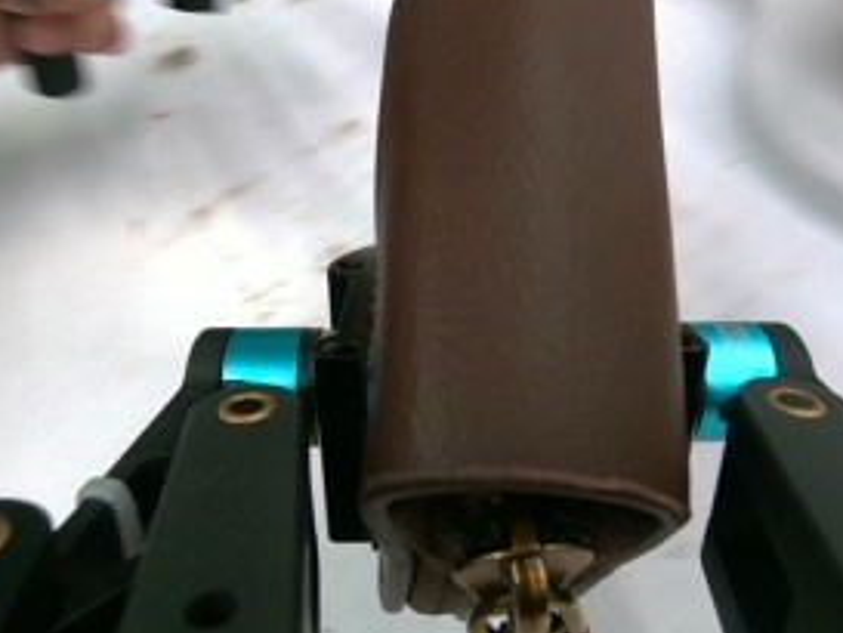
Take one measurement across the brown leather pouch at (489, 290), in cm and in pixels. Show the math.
Physical size ≈ 3.3 cm
Opposite edges: (381, 290), (671, 290)
Apparent size = 671 - 381 = 290 px
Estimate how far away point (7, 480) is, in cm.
20.1
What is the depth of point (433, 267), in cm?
7.4
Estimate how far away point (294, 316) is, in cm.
21.2
